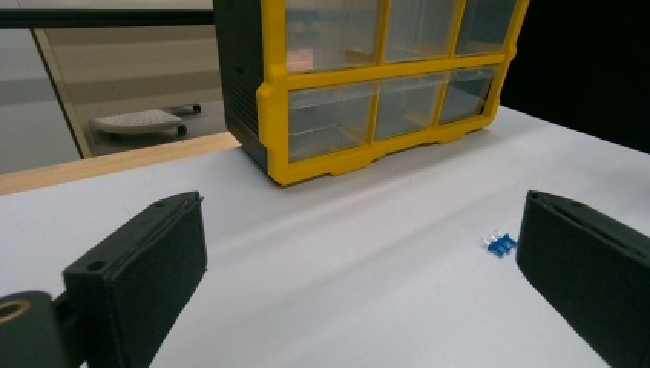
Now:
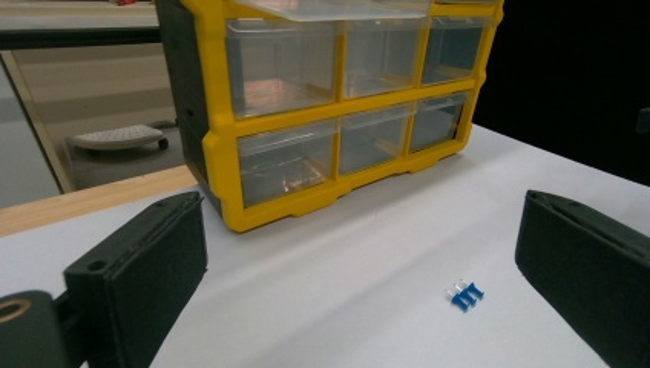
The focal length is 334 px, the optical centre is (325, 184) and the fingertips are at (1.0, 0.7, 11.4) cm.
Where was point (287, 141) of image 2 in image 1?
[331, 99]
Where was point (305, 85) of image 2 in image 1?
[345, 51]
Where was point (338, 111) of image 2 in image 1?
[377, 73]
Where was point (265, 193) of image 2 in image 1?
[306, 152]
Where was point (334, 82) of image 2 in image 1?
[376, 45]
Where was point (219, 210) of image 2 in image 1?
[264, 165]
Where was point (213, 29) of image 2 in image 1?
out of view
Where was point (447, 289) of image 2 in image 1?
[483, 238]
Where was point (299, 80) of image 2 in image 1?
[339, 47]
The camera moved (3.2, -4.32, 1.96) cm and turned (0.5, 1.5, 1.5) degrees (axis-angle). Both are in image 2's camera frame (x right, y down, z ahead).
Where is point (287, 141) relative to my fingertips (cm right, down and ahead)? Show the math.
Same point in image 1: (331, 99)
Lens distortion: small
Corrected for the turn = (331, 99) rotated by (-0.5, -1.5, -1.5) degrees = (320, 102)
Disparity in y = 102 - 141 = -39 px
Pixels from centre = 102 - 184 = -82 px
Depth = (focal length · move down - pixels from centre · move ahead) / disparity = (334 · (-4.32) - (-82) · 1.96) / (-39) = (-1442.88 - (-160.72)) / (-39) = -1282.16 / (-39) = 32.9 cm
Right of the camera = (x - centre x) · depth / focal length = (287 - 325) · 32.9 / 334 = -3.7 cm
Down from the camera = (y - centre y) · depth / focal length = (141 - 184) · 32.9 / 334 = -4.2 cm
Offset = (right, down, depth) - fingertips = (-3.7, -4.2, 32.9) - (1.0, 0.7, 11.4) = (-4.7, -4.9, 21.5) cm
Would closing now pinch that exact spot? no
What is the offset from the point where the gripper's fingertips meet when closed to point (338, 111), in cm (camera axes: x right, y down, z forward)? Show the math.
Same point in image 1: (377, 73)
Lens distortion: small
Corrected for the turn = (377, 73) rotated by (-0.5, -1.5, -1.5) degrees = (365, 75)
Disparity in y = 75 - 111 = -36 px
Pixels from centre = 75 - 184 = -109 px
Depth = (focal length · move down - pixels from centre · move ahead) / disparity = (334 · (-4.32) - (-109) · 1.96) / (-36) = (-1442.88 - (-213.64)) / (-36) = -1229.24 / (-36) = 34.1 cm
Right of the camera = (x - centre x) · depth / focal length = (338 - 325) · 34.1 / 334 = 1.3 cm
Down from the camera = (y - centre y) · depth / focal length = (111 - 184) · 34.1 / 334 = -7.5 cm
Offset = (right, down, depth) - fingertips = (1.3, -7.5, 34.1) - (1.0, 0.7, 11.4) = (0.3, -8.2, 22.7) cm
Would closing now pinch that exact spot? no
